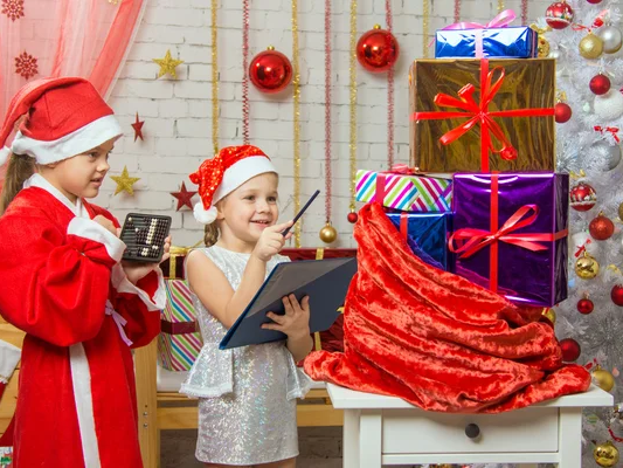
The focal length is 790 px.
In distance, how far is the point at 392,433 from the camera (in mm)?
1442

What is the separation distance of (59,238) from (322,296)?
67cm

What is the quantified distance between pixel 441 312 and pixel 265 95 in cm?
217

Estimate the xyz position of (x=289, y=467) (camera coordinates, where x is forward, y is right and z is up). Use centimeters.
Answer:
(209, -6, -62)

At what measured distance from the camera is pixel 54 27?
3239 mm

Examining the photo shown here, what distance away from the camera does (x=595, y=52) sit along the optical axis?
9.21 ft

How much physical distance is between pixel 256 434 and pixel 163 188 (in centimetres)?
163

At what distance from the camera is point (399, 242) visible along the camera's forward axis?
1489 millimetres

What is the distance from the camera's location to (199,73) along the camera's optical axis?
3.40 m

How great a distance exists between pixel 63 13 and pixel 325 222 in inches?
55.0

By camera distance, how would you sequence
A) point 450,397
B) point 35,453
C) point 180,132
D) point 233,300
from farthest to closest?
point 180,132, point 233,300, point 35,453, point 450,397

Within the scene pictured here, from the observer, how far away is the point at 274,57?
3282 millimetres

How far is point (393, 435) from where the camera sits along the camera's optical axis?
144 cm

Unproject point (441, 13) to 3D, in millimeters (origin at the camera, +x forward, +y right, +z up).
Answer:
(3533, 576, 979)

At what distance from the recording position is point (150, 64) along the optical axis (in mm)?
3367

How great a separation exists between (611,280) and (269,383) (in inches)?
59.6

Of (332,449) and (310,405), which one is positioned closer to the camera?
(310,405)

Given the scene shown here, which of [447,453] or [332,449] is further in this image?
[332,449]

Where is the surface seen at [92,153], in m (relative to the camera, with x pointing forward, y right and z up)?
(1.84, -0.51, 0.19)

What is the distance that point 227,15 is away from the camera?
3.41 meters

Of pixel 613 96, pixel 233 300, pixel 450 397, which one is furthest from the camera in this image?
pixel 613 96

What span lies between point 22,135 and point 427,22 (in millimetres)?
2188

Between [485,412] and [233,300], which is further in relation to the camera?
[233,300]
